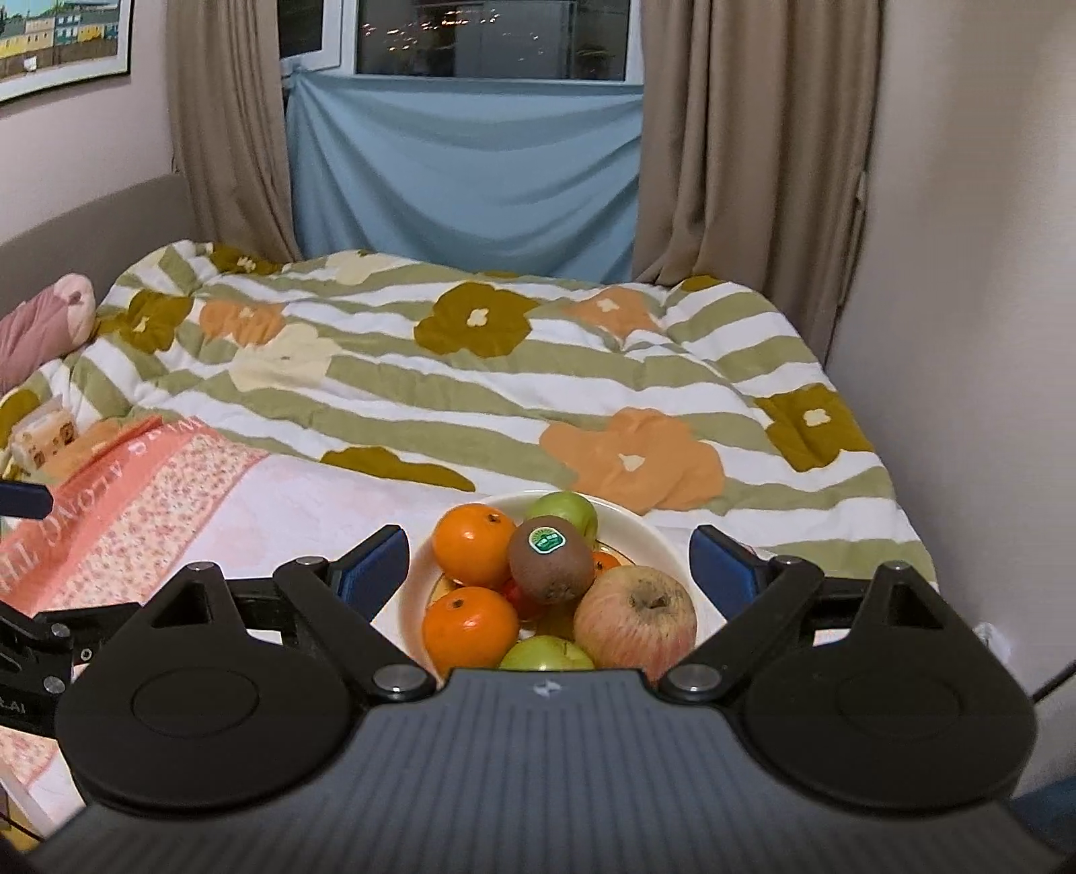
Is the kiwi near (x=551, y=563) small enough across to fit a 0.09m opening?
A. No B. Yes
B

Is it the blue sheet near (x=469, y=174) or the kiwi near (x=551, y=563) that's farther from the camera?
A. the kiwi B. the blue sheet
B

